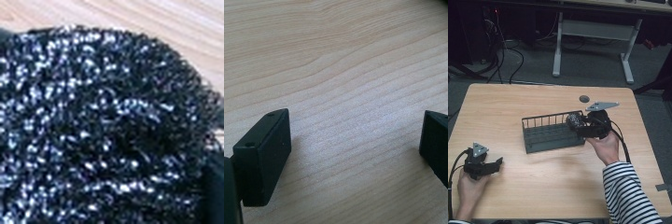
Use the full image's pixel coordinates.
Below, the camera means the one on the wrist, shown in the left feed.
Of pixel (211, 61) and the steel wool scourer near (68, 195), the more remote from the camera is pixel (211, 61).
The Euclidean distance from pixel (100, 5) to pixel (56, 208) measures 329 mm.
Looking through the camera, pixel (51, 167) is about 76 mm away.
Pixel (56, 208) sits 75 mm from the camera.
